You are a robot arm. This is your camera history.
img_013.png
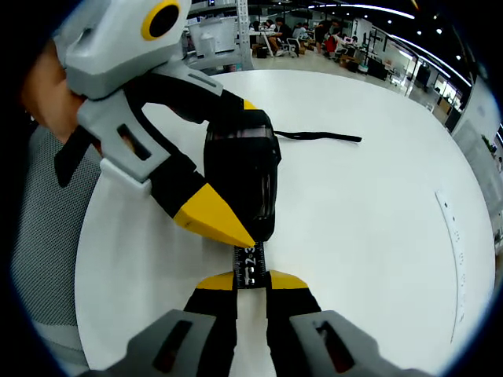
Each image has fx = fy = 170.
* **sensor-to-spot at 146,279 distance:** 119 millimeters
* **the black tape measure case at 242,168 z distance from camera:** 90 millimeters
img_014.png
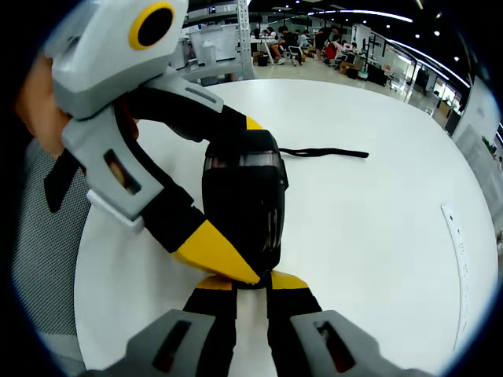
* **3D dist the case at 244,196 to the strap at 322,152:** 158 millimeters
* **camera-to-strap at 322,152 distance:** 195 millimeters
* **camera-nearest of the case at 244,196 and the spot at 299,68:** the case at 244,196
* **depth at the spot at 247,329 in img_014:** 97 millimeters
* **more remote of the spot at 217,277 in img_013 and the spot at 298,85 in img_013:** the spot at 298,85 in img_013
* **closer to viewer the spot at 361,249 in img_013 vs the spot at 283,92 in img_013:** the spot at 361,249 in img_013
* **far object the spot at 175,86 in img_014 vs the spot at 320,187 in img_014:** the spot at 320,187 in img_014
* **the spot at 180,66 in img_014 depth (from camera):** 745 millimeters
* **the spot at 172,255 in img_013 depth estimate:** 134 millimeters
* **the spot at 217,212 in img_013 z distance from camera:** 85 millimeters
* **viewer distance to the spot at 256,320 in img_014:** 101 millimeters
